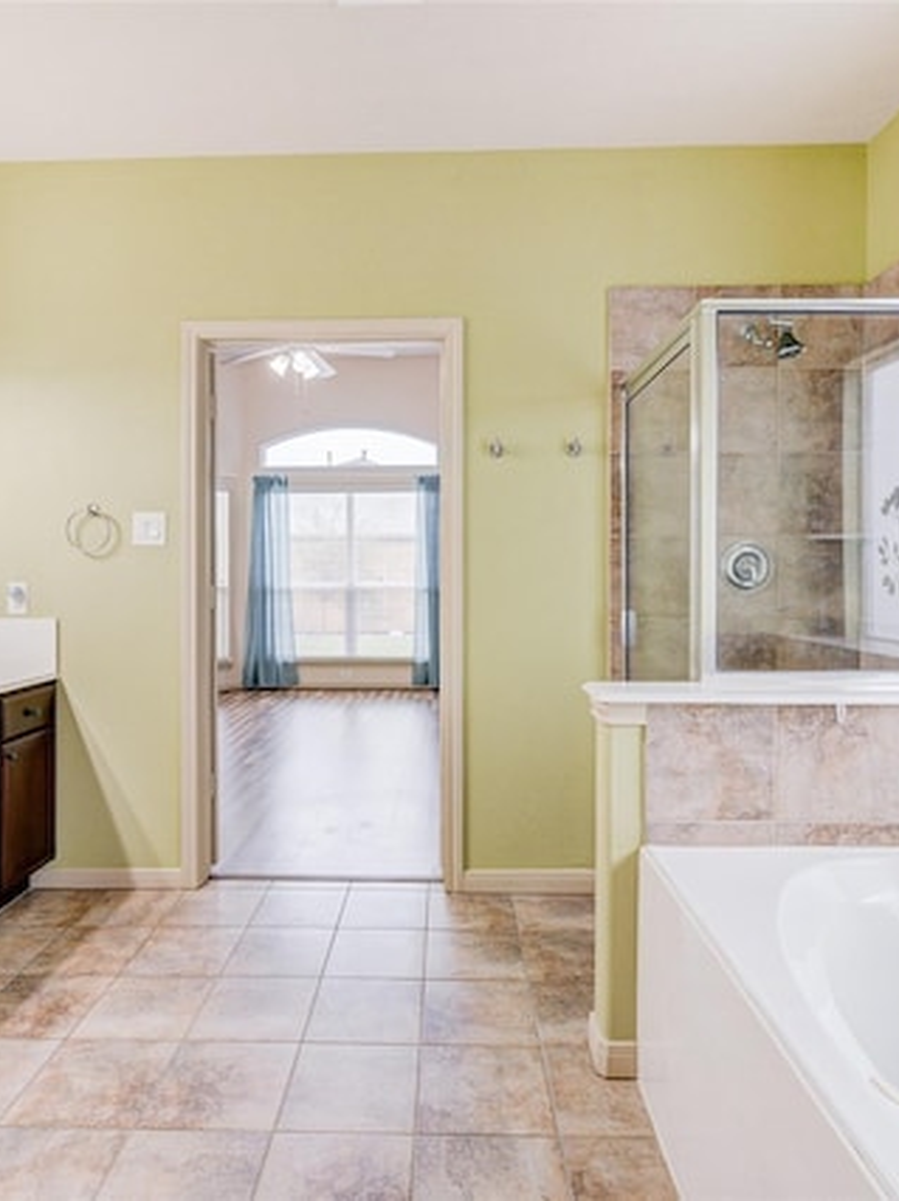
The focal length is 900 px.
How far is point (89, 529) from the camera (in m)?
3.334
